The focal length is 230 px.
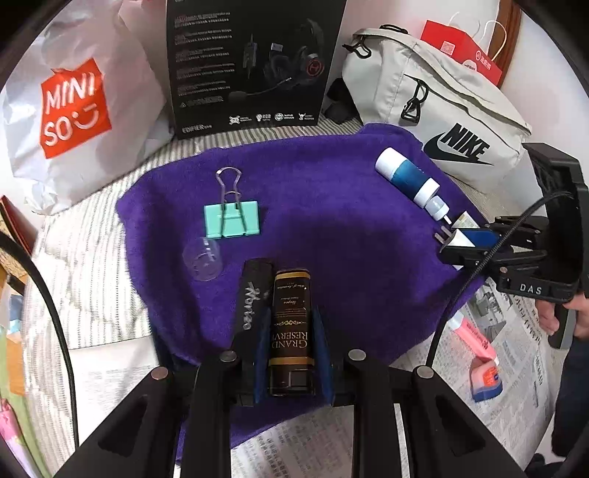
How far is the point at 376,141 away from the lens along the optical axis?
9.54 inches

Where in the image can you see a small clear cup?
[203,257]

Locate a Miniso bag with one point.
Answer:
(74, 107)

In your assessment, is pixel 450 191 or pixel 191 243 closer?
pixel 191 243

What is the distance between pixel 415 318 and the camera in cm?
15.6

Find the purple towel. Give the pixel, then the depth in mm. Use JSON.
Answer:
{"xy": [342, 228], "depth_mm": 194}

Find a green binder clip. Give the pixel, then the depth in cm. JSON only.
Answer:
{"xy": [232, 219], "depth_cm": 16.9}

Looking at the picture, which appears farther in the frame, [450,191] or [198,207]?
[450,191]

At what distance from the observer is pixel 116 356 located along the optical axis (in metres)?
0.12

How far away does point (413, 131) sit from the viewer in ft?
0.82

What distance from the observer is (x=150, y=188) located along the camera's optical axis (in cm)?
15.8

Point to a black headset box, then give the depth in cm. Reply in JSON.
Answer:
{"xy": [254, 63], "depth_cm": 19.5}

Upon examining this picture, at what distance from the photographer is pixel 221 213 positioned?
0.17 m

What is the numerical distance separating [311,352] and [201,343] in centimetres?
6.8

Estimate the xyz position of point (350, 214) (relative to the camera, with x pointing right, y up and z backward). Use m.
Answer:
(0.055, 0.038, -0.204)

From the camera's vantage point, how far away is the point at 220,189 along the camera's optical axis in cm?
19.4

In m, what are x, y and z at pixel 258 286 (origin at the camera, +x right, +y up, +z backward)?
(-0.021, -0.020, -0.145)

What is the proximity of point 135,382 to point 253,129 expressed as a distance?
0.32 m

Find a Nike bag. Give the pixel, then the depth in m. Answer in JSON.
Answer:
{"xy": [442, 121], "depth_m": 0.225}

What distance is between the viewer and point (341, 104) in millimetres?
320

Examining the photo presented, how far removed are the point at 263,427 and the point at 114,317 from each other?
5.36 inches

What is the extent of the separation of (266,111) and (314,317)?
278 millimetres

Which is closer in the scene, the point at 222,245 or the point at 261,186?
the point at 222,245
